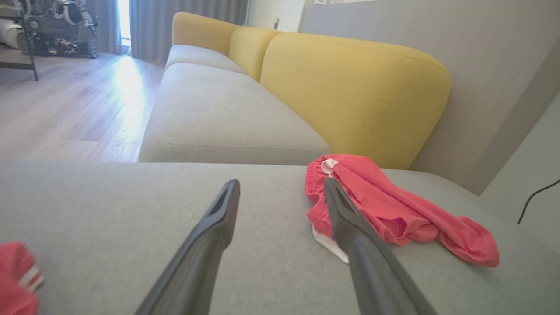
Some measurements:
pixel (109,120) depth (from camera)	1197mm.
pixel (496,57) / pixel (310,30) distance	1238mm.
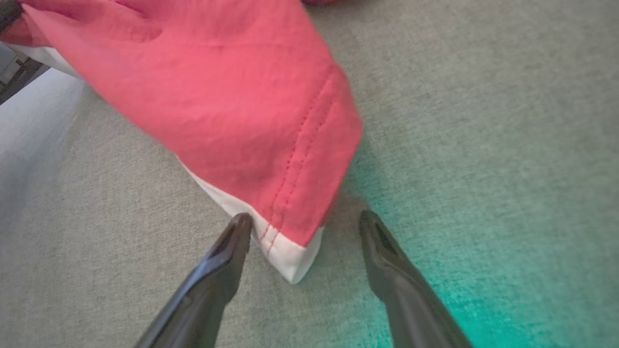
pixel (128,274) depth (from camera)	115mm.
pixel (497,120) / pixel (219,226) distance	113mm.
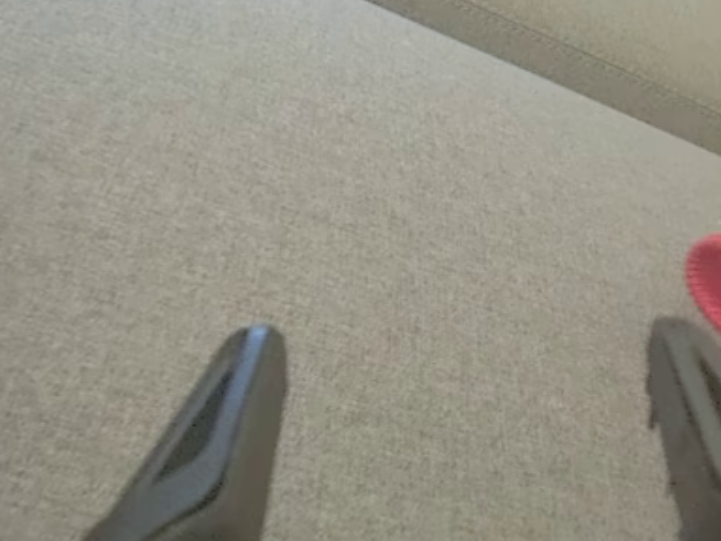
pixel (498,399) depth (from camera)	242mm.
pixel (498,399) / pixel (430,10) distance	408mm.
